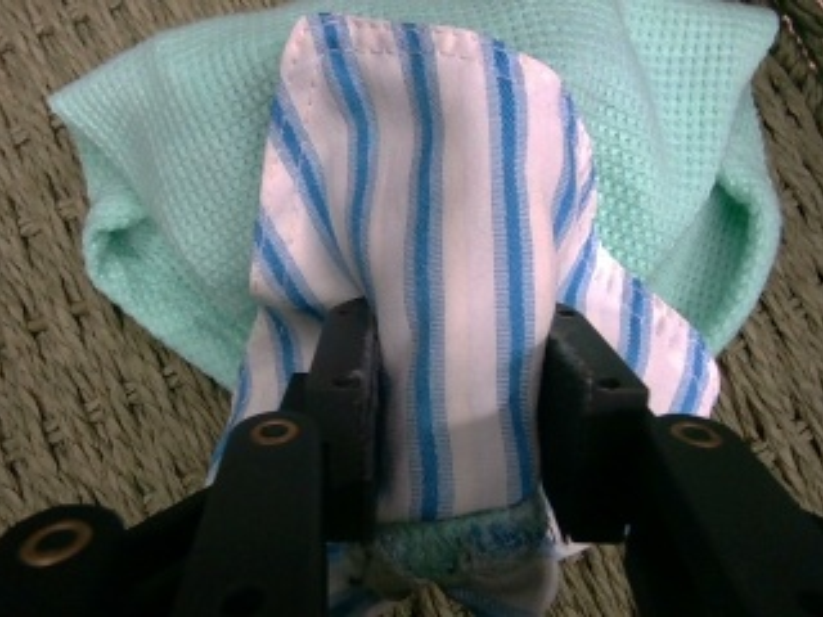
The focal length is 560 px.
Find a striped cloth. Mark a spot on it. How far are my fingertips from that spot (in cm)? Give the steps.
Where the fingertips would meet: pixel (449, 345), depth ≈ 11.4 cm
Striped cloth: pixel (430, 178), depth ≈ 8.6 cm
Forward = object depth - fingertip depth = 8.6 - 11.4 = -2.8 cm
Right of the fingertips ≈ -0.5 cm
Down from the fingertips ≈ -2.7 cm
Straight-line distance = sqrt(forward^2 + right^2 + down^2) = sqrt((-2.8)^2 + (-0.5)^2 + (-2.7)^2) = 3.9 cm
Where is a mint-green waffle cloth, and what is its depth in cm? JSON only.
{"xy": [651, 57], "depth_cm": 11.0}
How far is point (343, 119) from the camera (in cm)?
9.3
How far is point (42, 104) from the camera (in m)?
0.148
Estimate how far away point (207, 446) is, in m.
0.138
